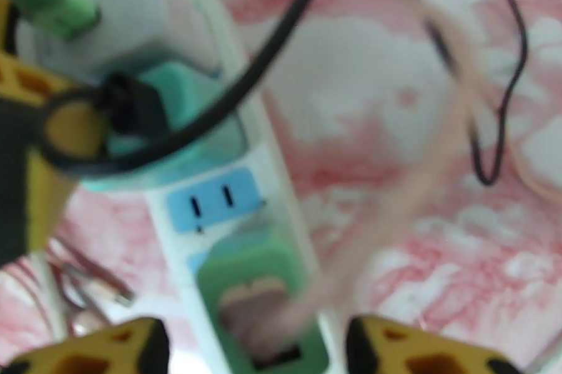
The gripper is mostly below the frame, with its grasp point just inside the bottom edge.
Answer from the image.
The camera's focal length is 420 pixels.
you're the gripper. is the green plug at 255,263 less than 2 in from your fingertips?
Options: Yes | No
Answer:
Yes
